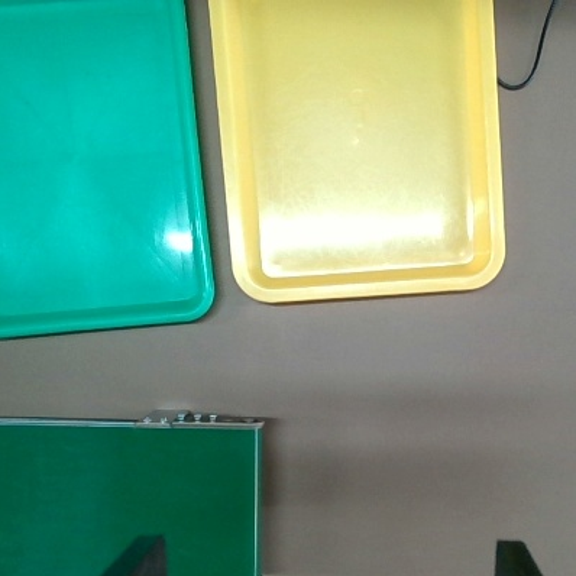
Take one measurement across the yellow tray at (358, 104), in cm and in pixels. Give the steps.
True size ~ 26.3 cm
Opposite edges: (223, 152), (498, 138)
Size in pixels = sqrt((498 - 223)**2 + (152 - 138)**2) = 275 px
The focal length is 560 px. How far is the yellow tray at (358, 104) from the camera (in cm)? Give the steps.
Distance = focal length * true size / size in pixels = 560 * 26.3 / 275 = 53.6 cm
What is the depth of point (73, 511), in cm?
51.0
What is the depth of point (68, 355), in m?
0.56
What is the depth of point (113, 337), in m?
0.56
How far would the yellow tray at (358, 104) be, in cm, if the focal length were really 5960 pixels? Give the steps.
Distance = focal length * true size / size in pixels = 5960 * 26.3 / 275 = 570.0 cm
